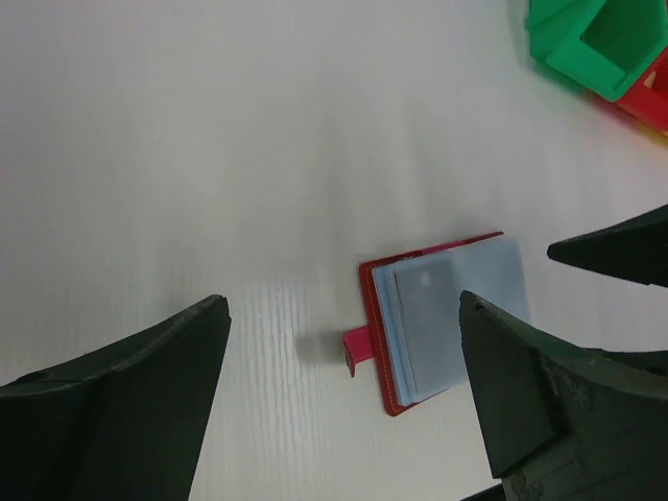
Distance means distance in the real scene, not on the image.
So how far is point x=645, y=280 from point x=531, y=57? Answer in a sentence.
Taking depth into account, point x=645, y=280 and point x=531, y=57 are 263 millimeters apart.

For this image, determine the depth of point x=645, y=280. Answer in a sentence.
The camera is separated from point x=645, y=280 by 258 millimeters.

Is point x=531, y=57 out past 700 millimeters from the camera? Reply YES or NO.
NO

Compute the depth of point x=38, y=301 in camera coordinates. Answer in a sentence.
Along the camera's viewing axis, point x=38, y=301 is 180 millimeters out.

